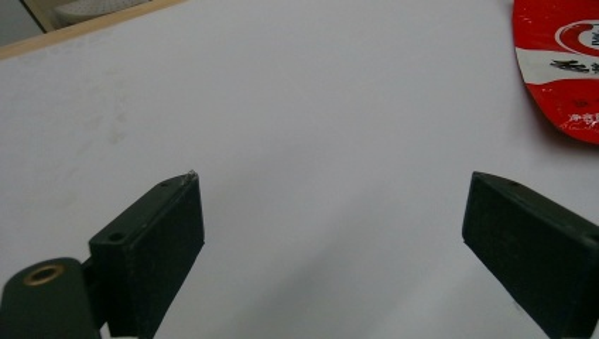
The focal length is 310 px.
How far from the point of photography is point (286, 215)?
0.574 feet

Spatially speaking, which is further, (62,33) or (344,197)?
(62,33)

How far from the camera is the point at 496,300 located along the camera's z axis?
140 mm

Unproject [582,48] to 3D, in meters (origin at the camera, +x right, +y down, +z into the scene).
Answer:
(0.237, -0.102, 0.256)

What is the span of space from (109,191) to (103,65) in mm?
156

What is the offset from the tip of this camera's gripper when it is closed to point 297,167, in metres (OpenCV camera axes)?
(-0.011, -0.009, 0.083)

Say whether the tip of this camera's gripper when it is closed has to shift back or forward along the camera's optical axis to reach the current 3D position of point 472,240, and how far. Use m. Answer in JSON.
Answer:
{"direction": "back", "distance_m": 0.018}

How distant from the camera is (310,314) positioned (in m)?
0.142

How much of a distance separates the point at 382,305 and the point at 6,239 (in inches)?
8.29

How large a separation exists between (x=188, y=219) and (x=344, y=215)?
0.103 m

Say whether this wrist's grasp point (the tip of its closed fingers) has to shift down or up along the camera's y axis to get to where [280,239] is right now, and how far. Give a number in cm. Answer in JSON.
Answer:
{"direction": "down", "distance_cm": 3.0}

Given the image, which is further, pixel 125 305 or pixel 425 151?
pixel 425 151

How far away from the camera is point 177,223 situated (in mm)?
80

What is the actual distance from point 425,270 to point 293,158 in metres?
0.101

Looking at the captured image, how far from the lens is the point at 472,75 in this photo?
0.245 meters

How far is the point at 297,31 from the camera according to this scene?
0.302 metres

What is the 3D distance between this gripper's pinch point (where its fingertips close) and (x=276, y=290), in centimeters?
6.6

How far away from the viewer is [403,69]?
25.5 centimetres

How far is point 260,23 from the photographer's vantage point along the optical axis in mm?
317

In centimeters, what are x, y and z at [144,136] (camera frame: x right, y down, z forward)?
(-11.3, -2.4, 22.2)

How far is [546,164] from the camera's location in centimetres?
18.6

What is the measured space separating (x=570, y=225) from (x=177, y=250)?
9.2cm

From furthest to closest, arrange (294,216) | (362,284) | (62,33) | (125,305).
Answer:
(62,33) > (294,216) > (362,284) > (125,305)

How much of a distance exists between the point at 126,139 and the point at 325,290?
0.176m

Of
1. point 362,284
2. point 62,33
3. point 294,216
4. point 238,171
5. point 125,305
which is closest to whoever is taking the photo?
point 125,305

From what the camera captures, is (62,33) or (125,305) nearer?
(125,305)

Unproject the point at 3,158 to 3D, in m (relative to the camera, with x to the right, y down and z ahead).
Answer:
(-0.209, -0.008, 0.215)
